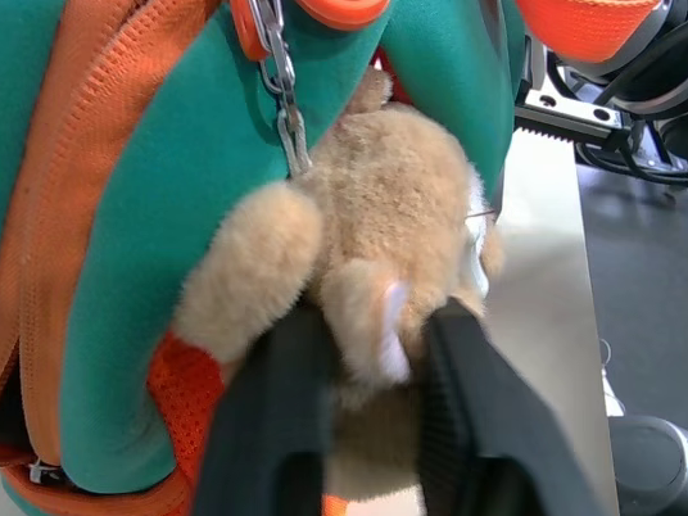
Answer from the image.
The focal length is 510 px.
the surface at [164, 181] range from camera (mm): 76
the tan plush toy at [390, 215] depth value (mm): 84
